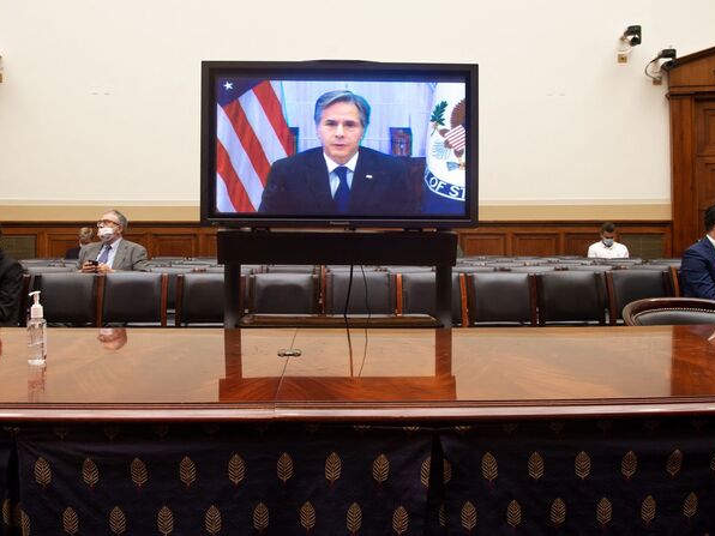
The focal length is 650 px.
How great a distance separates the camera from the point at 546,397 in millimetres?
1058

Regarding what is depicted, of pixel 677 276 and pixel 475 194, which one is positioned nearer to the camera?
pixel 475 194

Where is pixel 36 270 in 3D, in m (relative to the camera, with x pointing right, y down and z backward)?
(-2.27, 0.02, -4.53)

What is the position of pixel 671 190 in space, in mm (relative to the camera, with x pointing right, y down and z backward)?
(4676, -1163, -9839)

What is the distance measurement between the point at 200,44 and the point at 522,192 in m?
5.29

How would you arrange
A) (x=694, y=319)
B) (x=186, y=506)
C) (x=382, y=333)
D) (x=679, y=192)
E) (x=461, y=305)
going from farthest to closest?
(x=679, y=192) → (x=461, y=305) → (x=694, y=319) → (x=382, y=333) → (x=186, y=506)

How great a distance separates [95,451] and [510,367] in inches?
31.0

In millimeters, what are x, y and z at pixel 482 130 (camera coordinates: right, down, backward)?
(1872, -2063, -9779)

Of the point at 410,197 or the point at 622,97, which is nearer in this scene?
the point at 410,197

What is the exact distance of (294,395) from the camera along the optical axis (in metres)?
1.08

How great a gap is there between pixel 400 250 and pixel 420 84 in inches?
20.3

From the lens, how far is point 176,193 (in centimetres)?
968

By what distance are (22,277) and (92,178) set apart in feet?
21.5

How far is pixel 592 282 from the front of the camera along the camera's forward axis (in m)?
3.93

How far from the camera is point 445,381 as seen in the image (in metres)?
1.18

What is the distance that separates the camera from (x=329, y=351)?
152cm

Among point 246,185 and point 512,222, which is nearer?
point 246,185

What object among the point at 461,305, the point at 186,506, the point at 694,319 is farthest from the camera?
the point at 461,305

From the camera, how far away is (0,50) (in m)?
9.36

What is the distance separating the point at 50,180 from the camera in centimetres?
947

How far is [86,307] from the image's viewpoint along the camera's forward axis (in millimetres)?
3510

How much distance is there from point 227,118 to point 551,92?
8.75 metres

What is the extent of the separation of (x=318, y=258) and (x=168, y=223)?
8111 mm
